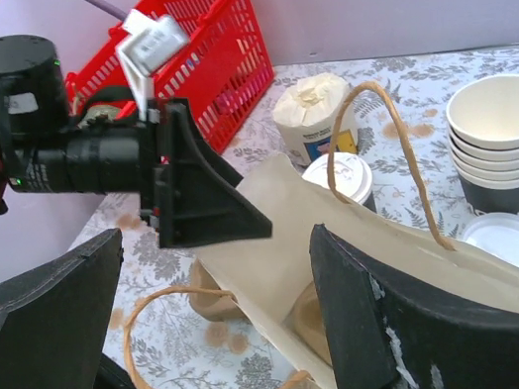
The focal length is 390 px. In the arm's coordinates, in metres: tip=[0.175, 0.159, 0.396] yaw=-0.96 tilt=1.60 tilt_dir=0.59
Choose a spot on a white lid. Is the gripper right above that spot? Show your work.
White lid: at (506, 236)
Where the gripper would land: below the image
Gap right in the image ~ 0.168 m
Gap up in the image ~ 0.160 m
Image right, in the arm's axes = (cos(yaw), sin(yaw)) = (cos(-0.96), sin(-0.96)) = (0.574, -0.819)
Image up, in the arm's axes = (-sin(yaw), cos(yaw)) = (0.819, 0.574)
Move = gap right * image right + gap up * image up = 0.168 * (0.574, -0.819) + 0.160 * (0.819, 0.574) = (0.227, -0.046) m
Target = tip + move = (0.175, 0.159) + (0.227, -0.046) = (0.402, 0.113) m
Length of the move = sqrt(0.227**2 + (-0.046)**2) = 0.232 m
Lined up (within 0.02 m)? 0.232 >= 0.02, so no
